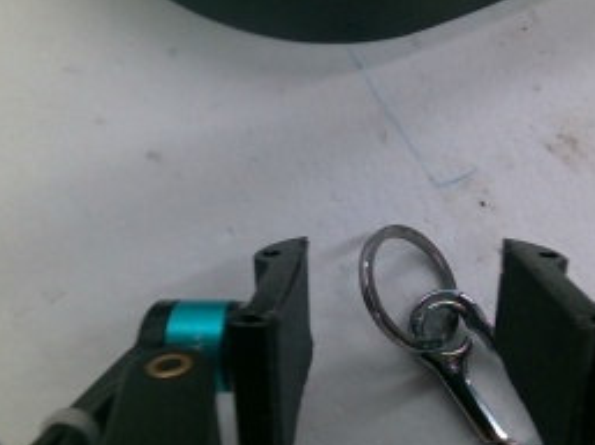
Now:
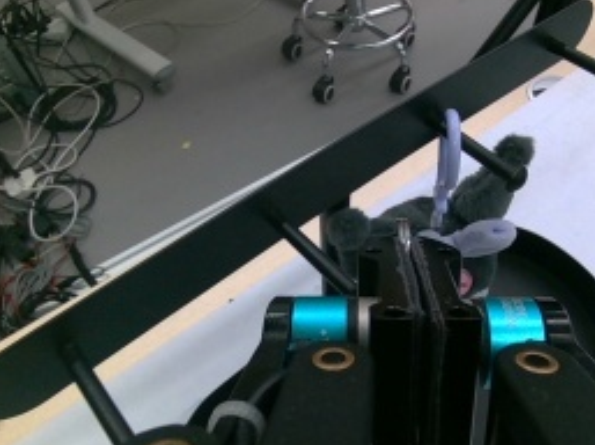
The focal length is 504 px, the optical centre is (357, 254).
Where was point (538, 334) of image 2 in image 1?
on the gripper
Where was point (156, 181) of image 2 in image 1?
out of view
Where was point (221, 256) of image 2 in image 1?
moved
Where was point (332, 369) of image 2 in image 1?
on the gripper
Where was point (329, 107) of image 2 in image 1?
out of view
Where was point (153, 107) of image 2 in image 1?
out of view
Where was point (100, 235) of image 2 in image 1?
out of view
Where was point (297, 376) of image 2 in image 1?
on the gripper
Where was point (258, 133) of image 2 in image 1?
out of view
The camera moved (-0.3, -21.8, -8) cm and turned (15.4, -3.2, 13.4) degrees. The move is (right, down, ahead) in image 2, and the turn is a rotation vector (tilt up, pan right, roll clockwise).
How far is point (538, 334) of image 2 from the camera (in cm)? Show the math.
In image 1: it moves with the camera, so can't triangulate
Depth by eye ≈ 8.4 cm
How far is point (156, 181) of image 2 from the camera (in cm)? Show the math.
In image 1: out of view, so can't triangulate
Depth by eye ≈ 125.7 cm
